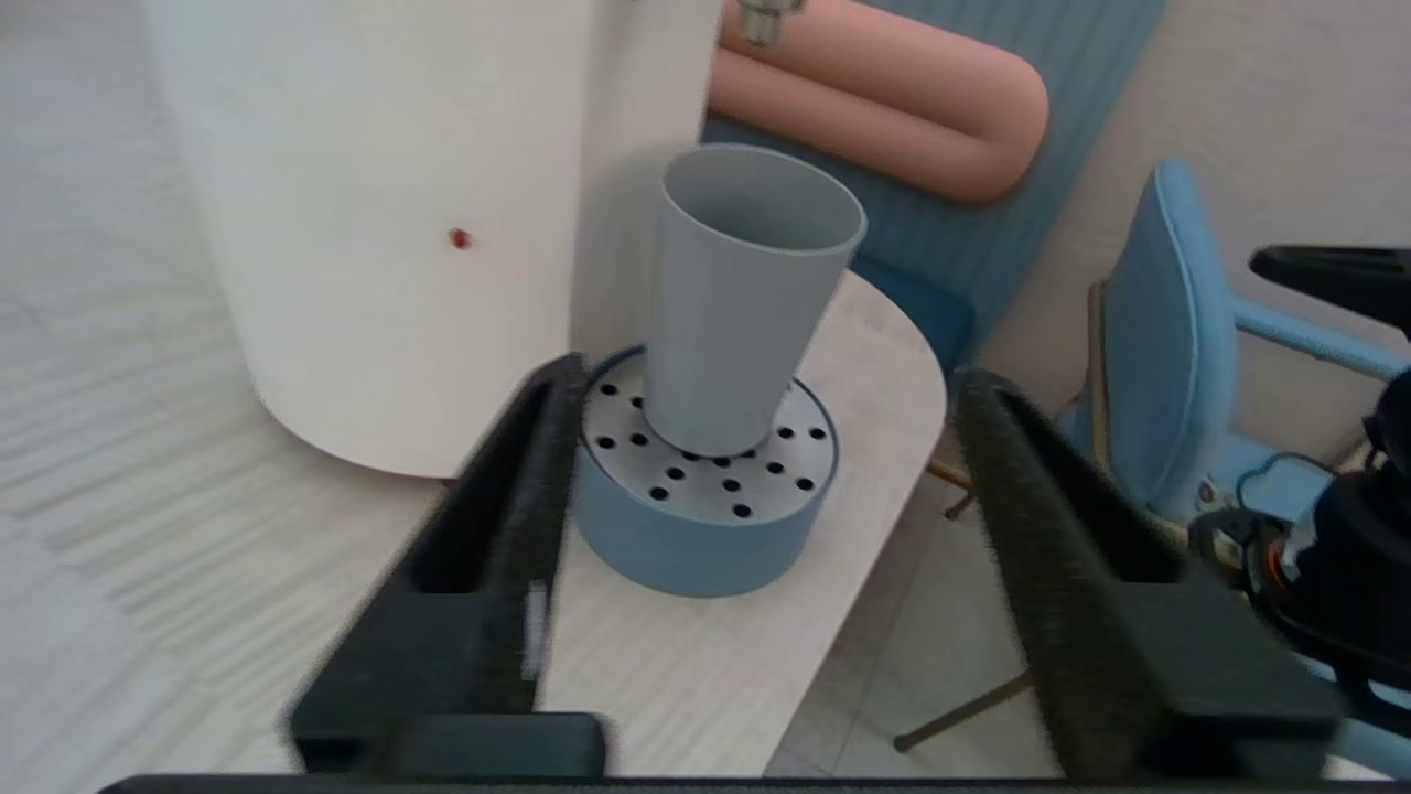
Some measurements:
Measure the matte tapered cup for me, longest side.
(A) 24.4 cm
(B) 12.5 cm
(B)
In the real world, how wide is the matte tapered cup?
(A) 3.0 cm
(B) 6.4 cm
(B)
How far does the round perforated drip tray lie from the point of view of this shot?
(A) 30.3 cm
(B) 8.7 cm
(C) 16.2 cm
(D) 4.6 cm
(A)
